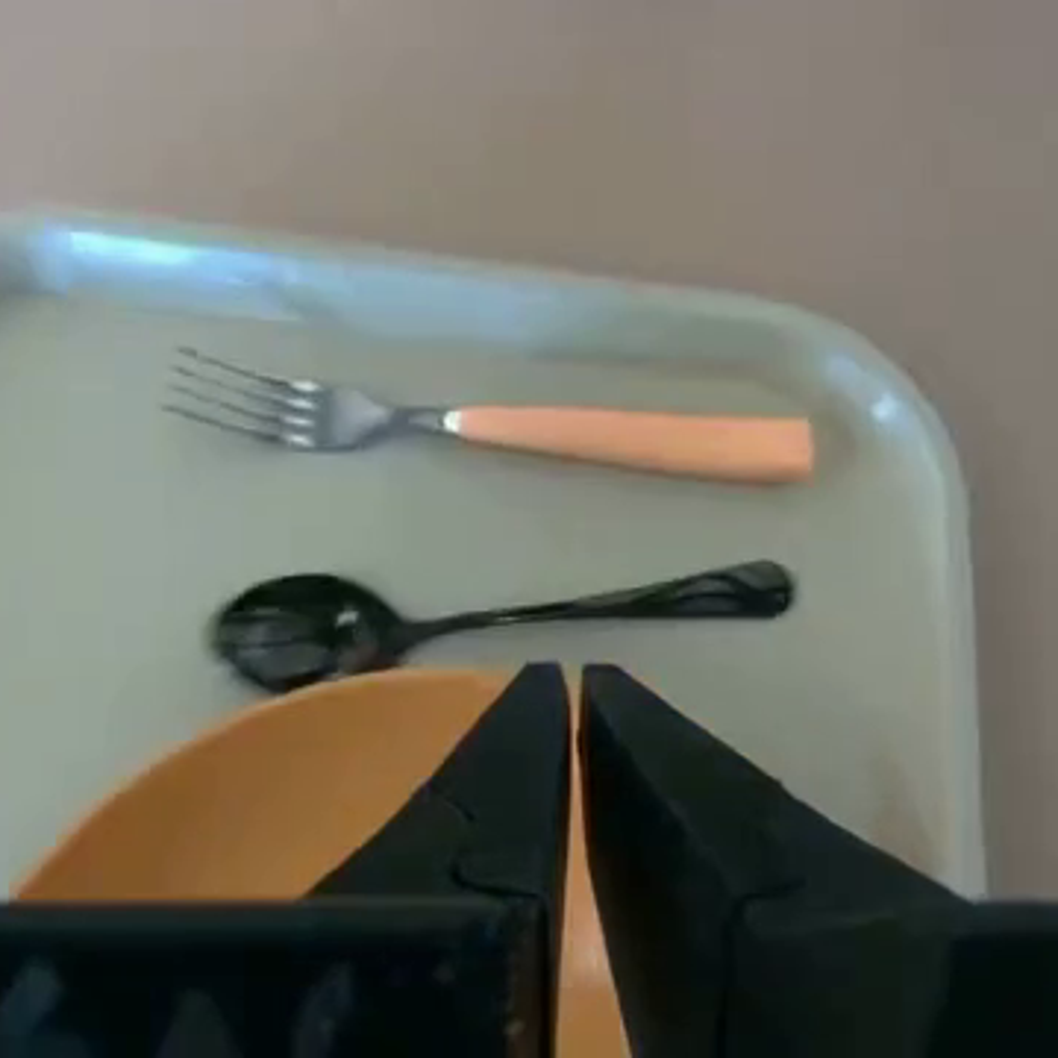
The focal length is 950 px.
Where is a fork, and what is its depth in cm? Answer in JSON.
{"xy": [298, 412], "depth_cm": 31.8}
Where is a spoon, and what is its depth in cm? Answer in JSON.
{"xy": [307, 630], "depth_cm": 28.6}
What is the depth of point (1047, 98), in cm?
38.6
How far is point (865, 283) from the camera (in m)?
0.35
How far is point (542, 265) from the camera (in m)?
0.35
